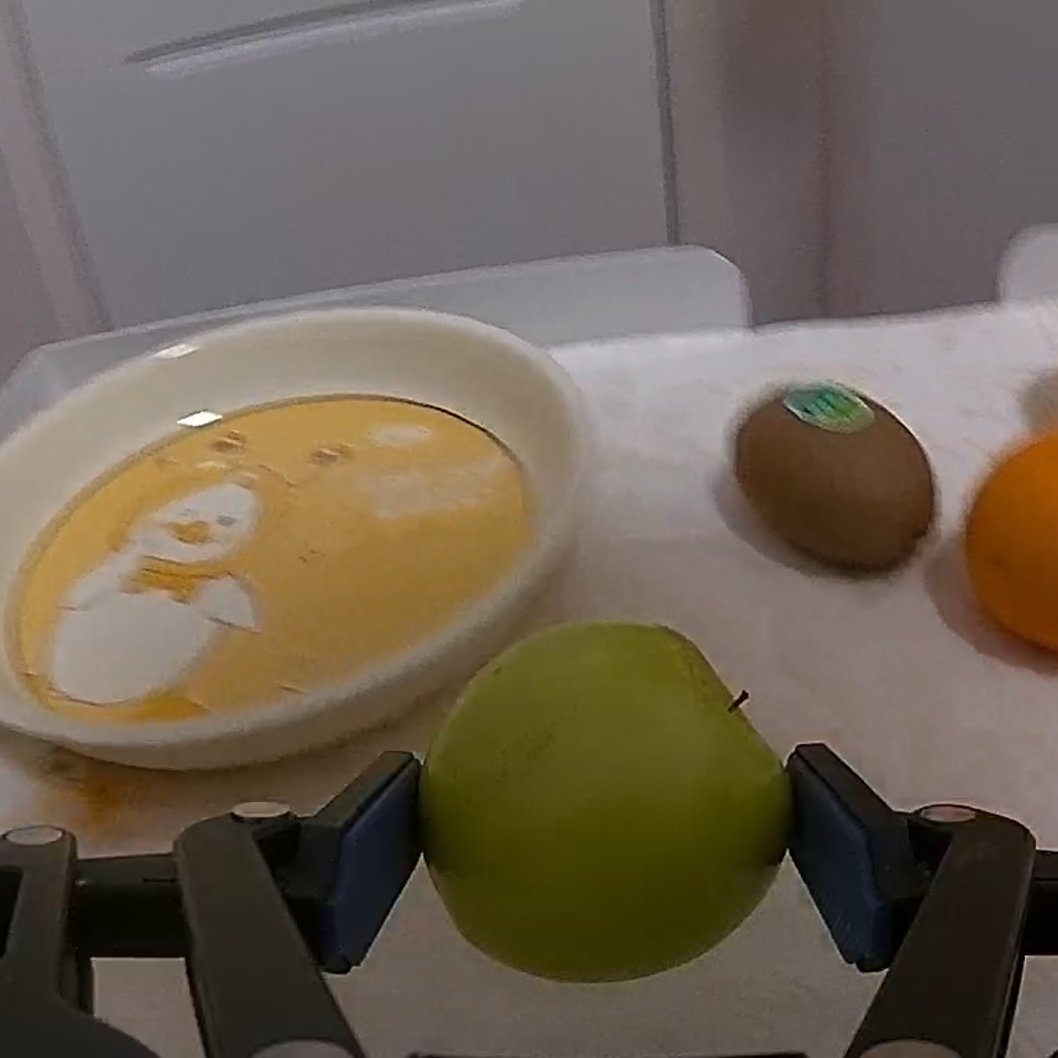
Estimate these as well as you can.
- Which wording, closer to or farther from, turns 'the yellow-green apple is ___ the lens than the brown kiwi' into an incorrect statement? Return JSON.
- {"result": "farther from"}
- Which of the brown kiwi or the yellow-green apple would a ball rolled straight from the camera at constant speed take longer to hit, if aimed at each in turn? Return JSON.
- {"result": "the brown kiwi"}
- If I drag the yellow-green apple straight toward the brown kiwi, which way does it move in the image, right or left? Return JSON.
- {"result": "right"}
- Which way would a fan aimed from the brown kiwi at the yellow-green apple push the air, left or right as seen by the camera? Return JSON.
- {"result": "left"}
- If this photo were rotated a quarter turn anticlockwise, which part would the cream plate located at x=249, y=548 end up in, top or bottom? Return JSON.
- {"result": "bottom"}
